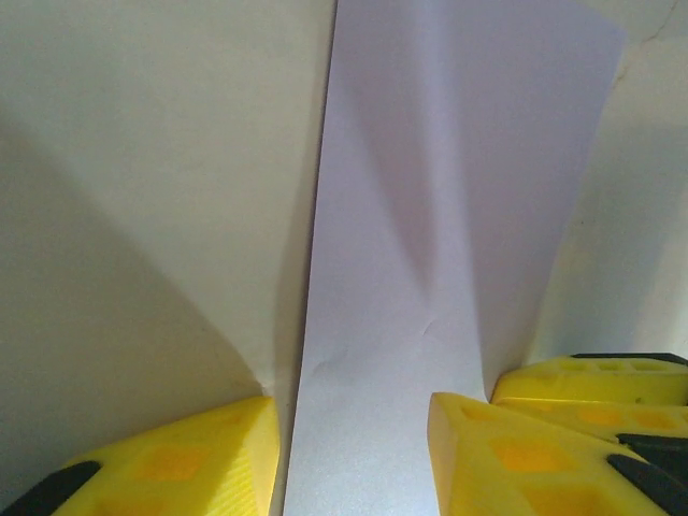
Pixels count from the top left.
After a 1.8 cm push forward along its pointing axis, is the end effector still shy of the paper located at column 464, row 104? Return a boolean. True
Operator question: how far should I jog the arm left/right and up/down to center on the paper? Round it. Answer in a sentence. Relative to where the gripper currently aims, the paper lies 3 cm to the right and 6 cm up.
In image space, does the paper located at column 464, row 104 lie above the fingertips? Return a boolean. True.
